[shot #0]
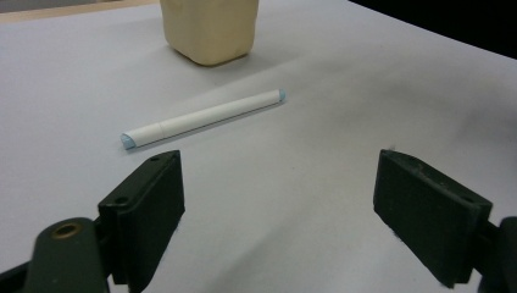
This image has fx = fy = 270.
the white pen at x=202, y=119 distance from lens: 21.2 cm
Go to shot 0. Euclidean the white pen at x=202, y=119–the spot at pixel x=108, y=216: 15.4 cm
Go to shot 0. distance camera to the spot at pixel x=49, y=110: 21.0 cm
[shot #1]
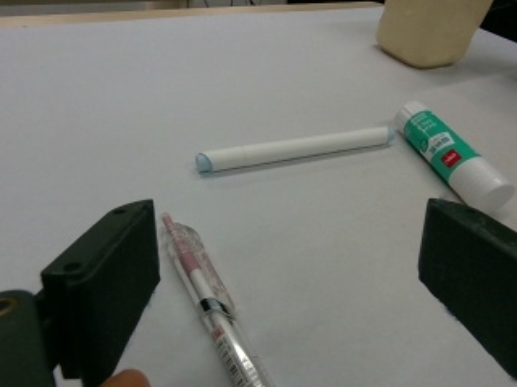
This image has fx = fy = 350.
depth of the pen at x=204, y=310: 14.2 cm
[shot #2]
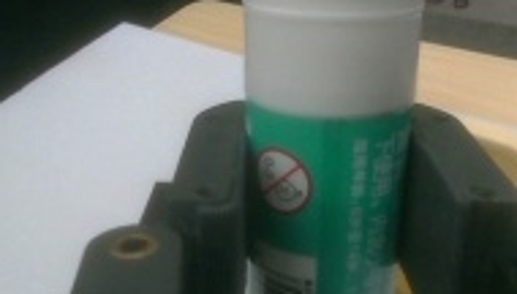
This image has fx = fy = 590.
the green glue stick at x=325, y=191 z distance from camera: 8.4 cm
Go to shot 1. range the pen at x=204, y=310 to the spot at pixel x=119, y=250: 7.5 cm
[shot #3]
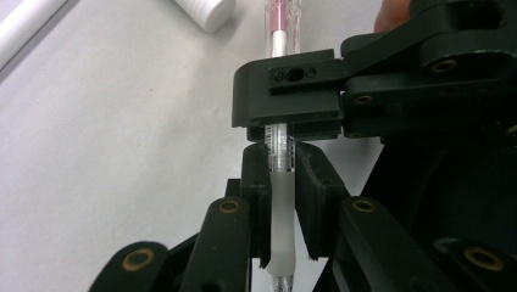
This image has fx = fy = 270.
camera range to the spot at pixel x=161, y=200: 15.3 cm
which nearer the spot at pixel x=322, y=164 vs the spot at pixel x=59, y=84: The spot at pixel x=322, y=164
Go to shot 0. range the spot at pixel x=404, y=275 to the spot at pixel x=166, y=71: 26.4 cm
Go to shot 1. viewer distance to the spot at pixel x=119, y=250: 7.6 cm
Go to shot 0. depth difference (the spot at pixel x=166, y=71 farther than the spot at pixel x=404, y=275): 12.3 cm
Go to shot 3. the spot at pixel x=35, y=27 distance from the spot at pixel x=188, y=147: 10.8 cm
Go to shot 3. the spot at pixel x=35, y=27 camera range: 14.8 cm
